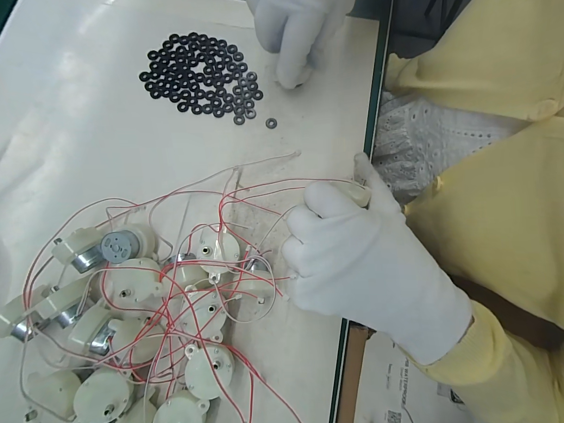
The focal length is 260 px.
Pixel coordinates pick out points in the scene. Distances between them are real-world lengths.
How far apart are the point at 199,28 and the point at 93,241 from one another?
231 millimetres

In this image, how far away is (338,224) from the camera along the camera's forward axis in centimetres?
17.8

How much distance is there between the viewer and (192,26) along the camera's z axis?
0.268 metres

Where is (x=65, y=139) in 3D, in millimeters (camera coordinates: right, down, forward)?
(-202, -67, 241)

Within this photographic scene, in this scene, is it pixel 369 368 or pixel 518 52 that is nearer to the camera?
pixel 518 52

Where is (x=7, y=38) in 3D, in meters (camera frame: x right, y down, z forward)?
(-0.277, -0.175, 0.261)

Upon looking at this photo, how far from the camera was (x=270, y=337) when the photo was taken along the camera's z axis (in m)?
0.206

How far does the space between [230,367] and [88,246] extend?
0.140 metres

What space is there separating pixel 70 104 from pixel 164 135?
3.92 inches

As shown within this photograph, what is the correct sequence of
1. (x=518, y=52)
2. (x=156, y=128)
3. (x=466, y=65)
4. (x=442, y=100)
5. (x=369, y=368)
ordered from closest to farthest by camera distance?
(x=518, y=52)
(x=466, y=65)
(x=442, y=100)
(x=156, y=128)
(x=369, y=368)

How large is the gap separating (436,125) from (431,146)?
0.061 feet

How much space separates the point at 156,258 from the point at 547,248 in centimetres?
27.3

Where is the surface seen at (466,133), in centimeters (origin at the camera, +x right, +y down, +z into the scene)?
(14.5, -6.1, 20.3)

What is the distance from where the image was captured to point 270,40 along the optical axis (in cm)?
20.8

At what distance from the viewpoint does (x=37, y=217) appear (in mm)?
222

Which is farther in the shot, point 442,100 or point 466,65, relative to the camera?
point 442,100

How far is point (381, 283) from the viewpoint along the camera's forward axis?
173 mm

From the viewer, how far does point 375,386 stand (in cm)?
32.7

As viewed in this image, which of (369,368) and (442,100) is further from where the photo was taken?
(369,368)

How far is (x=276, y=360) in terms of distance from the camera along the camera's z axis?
202 millimetres

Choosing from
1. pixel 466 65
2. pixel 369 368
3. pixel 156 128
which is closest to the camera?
pixel 466 65

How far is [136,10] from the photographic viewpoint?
27.4cm

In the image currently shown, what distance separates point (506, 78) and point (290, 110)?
0.528 ft
